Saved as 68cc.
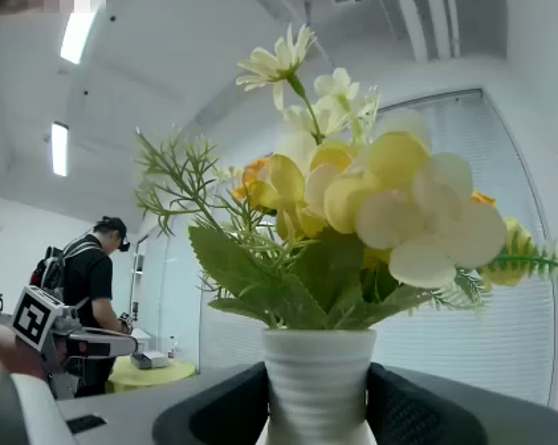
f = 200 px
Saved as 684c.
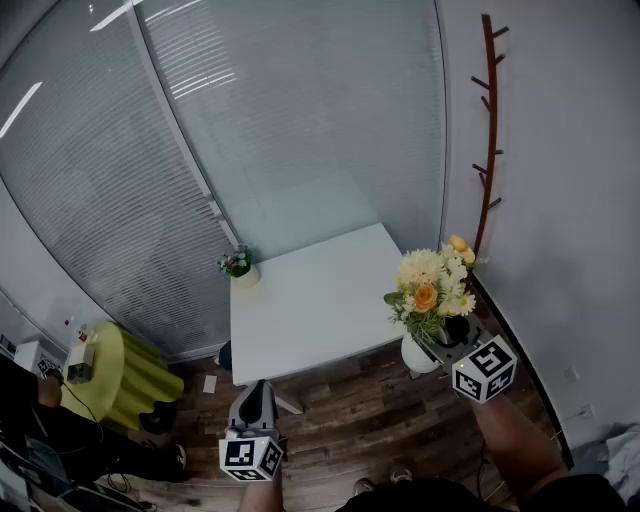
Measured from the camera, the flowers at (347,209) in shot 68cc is 70 millimeters away.
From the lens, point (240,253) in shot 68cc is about 90 millimeters away.
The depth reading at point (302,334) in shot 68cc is 68 millimeters.
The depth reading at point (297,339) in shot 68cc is 68 millimeters.
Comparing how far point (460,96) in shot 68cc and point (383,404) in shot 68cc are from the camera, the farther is point (460,96) in shot 68cc.
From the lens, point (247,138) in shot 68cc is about 1711 millimeters away.
